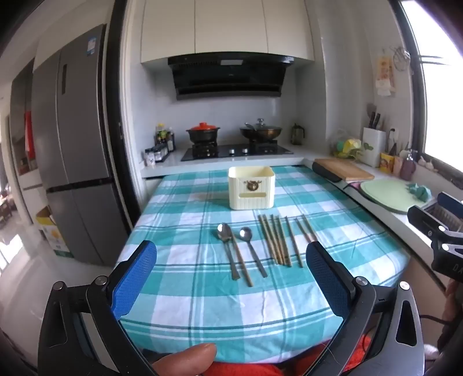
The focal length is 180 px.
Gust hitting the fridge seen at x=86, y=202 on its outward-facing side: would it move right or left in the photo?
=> Right.
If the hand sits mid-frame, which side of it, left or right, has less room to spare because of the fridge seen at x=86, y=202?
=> Left.
